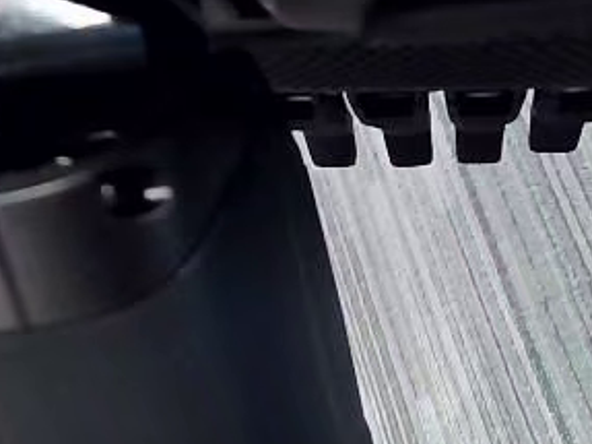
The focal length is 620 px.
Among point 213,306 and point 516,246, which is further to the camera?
point 516,246

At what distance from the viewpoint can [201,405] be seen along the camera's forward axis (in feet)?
0.170

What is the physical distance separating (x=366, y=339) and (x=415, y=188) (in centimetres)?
17.8

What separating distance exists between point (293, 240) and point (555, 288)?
0.575m

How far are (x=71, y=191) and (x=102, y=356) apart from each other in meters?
0.013

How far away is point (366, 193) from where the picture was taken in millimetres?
725

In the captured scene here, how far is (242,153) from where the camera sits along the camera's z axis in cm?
5.7

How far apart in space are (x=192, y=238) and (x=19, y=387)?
16 mm

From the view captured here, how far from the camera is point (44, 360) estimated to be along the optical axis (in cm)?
5.0

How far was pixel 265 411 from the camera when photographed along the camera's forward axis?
0.055m

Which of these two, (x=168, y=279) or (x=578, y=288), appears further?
(x=578, y=288)

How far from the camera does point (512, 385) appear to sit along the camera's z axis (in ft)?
1.899

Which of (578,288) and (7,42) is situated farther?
(578,288)

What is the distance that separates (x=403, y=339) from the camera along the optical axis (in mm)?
658

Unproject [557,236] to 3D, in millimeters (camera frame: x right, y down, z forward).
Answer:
(259, 14, 584)

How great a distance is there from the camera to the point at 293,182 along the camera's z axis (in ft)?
0.217

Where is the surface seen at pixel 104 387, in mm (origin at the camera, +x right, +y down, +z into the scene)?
(-14, 13, 50)

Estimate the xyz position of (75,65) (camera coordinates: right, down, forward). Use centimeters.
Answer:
(-1.7, -1.2, 5.4)

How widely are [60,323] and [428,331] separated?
0.624m

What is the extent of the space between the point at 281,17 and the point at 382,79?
12 mm

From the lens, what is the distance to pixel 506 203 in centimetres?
62.3
